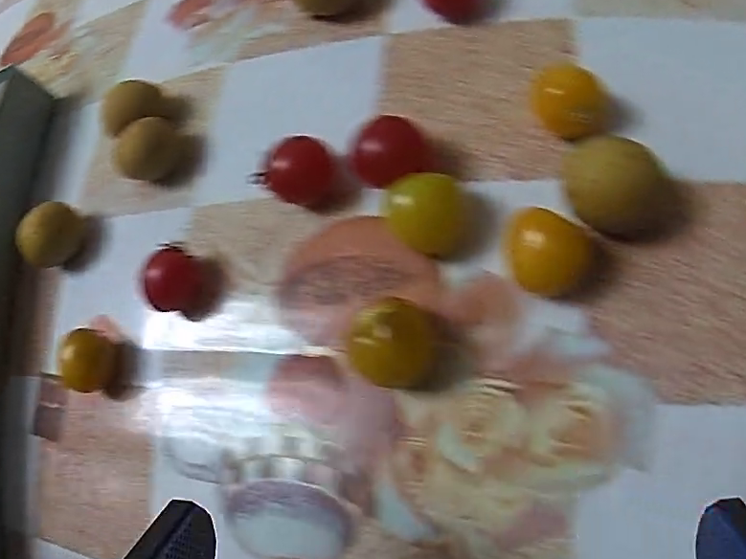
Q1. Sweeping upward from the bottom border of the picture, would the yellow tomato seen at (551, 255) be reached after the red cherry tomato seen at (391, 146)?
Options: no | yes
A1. no

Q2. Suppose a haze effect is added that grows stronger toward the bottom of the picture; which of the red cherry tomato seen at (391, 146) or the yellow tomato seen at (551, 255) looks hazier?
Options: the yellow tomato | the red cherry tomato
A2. the yellow tomato

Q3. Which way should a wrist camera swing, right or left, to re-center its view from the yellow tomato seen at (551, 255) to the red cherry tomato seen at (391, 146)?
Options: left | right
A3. left

